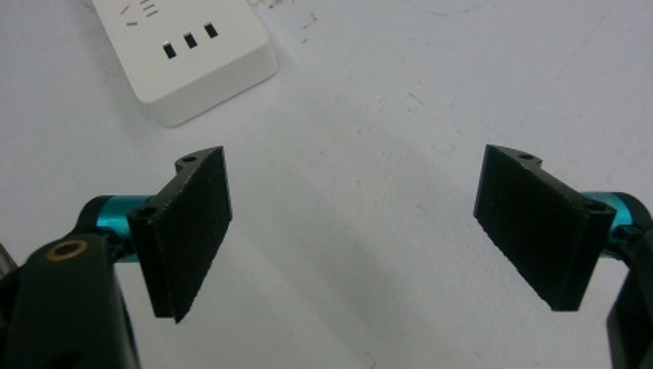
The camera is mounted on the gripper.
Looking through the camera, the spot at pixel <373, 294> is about 7 inches away.
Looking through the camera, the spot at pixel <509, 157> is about 4 inches away.
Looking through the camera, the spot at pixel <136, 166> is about 8 inches away.
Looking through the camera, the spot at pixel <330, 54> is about 9 inches away.
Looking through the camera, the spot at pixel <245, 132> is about 8 inches away.
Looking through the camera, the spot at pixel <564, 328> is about 7 inches away.
